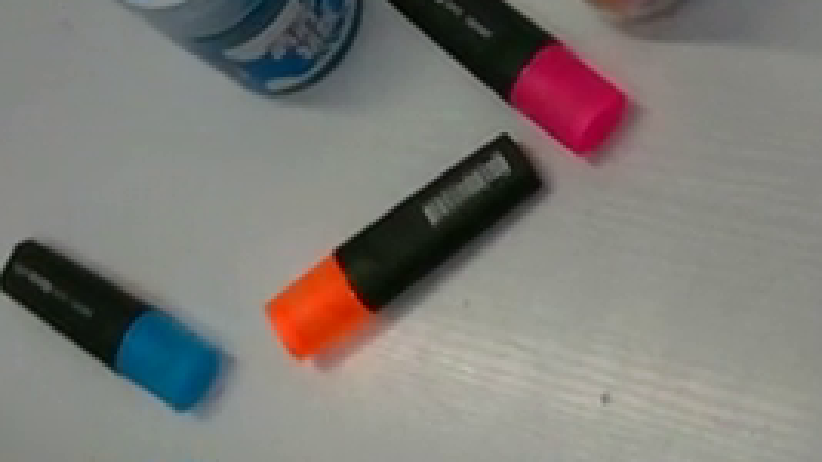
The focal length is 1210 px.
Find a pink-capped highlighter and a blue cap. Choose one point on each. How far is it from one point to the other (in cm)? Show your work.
Pink-capped highlighter: at (494, 44), depth ~ 40.8 cm
Blue cap: at (173, 361), depth ~ 42.9 cm
Difference across the image ~ 15.8 cm
Depth difference = 42.9 - 40.8 = 2.1 cm
Total distance = sqrt(difference across the image**2 + depth difference**2) = sqrt(15.8**2 + 2.1**2) = 15.9 cm
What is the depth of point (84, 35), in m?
0.487
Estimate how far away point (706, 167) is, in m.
0.393
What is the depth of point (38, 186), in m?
0.480
